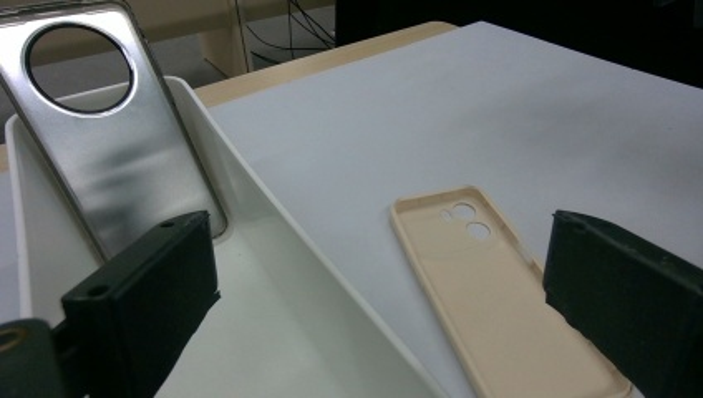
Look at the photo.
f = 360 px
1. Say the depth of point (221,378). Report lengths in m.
0.191 metres
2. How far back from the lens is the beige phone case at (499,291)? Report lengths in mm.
236 millimetres
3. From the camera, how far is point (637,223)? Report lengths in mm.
285 millimetres
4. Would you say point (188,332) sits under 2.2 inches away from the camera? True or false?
false
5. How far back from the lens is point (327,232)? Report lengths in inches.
10.6 inches
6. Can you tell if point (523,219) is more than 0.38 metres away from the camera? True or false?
false
